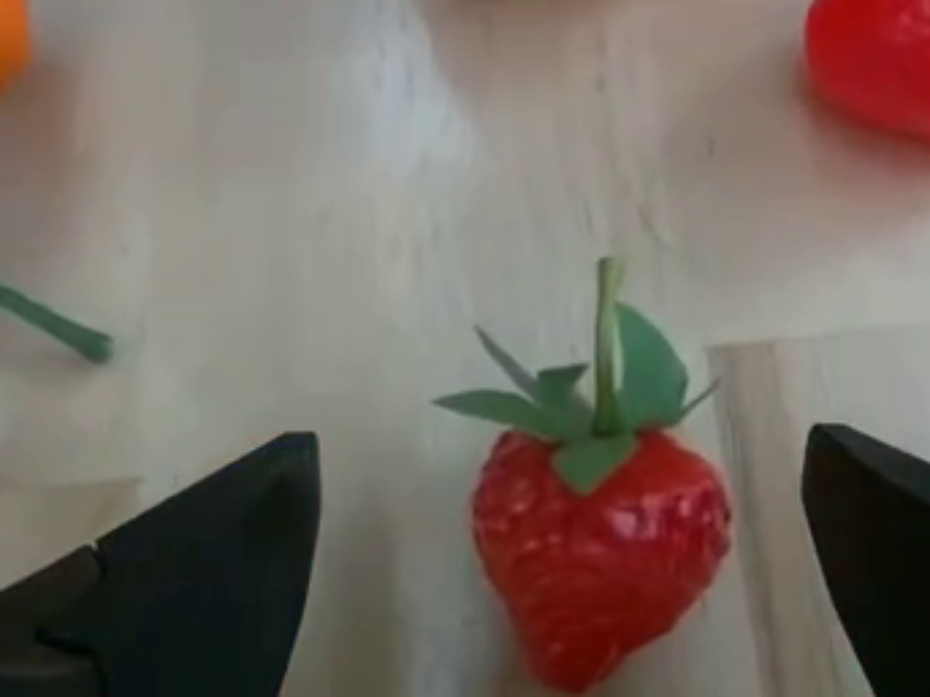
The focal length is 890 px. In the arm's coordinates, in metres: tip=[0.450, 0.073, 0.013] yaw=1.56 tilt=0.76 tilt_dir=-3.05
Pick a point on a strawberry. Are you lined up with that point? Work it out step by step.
Strawberry: at (603, 513)
Spot straight below the gripper: (584, 479)
Offset right in the picture ≈ 0.002 m
Offset up in the picture ≈ -0.005 m
Picture right, in the arm's axes = (cos(yaw), sin(yaw)) = (cos(1.56), sin(1.56)) = (0.011, 1.000)
Picture up, in the arm's axes = (-sin(yaw), cos(yaw)) = (-1.000, 0.011)
Move = offset right × picture right + offset up × picture up = 0.002 × (0.011, 1.000) + (-0.005) × (-1.000, 0.011) = (0.005, 0.002) m
Goal = tip + move = (0.450, 0.073) + (0.005, 0.002) = (0.455, 0.075) m
Distance to move = √(0.005² + 0.002²) = 0.005 m
Lined up (within 0.02 m)? 0.005 < 0.02, so yes
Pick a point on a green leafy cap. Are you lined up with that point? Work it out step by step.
Green leafy cap: at (543, 410)
Spot straight below the gripper: (584, 479)
Offset right in the picture ≈ -0.005 m
Offset up in the picture ≈ 0.009 m
Picture right, in the arm's axes = (cos(yaw), sin(yaw)) = (cos(1.56), sin(1.56)) = (0.011, 1.000)
Picture up, in the arm's axes = (-sin(yaw), cos(yaw)) = (-1.000, 0.011)
Move = offset right × picture right + offset up × picture up = -0.005 × (0.011, 1.000) + 0.009 × (-1.000, 0.011) = (-0.009, -0.005) m
Goal = tip + move = (0.450, 0.073) + (-0.009, -0.005) = (0.441, 0.068) m
Distance to move = √((-0.009)² + (-0.005)²) = 0.010 m
Lined up (within 0.02 m)? 0.010 < 0.02, so yes
